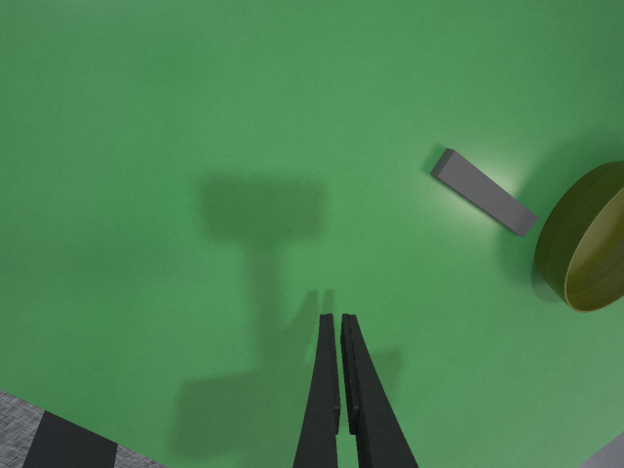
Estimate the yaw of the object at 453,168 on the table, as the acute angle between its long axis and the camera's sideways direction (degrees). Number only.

32

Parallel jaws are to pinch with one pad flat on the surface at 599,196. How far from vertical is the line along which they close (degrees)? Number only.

75

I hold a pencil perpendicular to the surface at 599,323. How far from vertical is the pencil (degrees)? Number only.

0

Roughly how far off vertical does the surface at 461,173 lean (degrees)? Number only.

90

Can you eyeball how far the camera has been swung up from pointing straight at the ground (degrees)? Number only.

33

